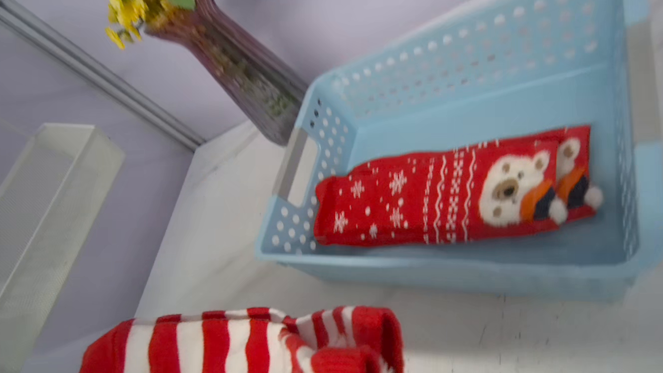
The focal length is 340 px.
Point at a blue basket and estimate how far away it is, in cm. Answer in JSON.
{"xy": [542, 63], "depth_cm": 29.6}
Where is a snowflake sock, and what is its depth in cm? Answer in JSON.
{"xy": [478, 192], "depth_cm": 27.9}
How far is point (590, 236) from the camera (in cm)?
23.8
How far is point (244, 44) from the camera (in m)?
0.429
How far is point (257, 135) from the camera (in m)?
0.611
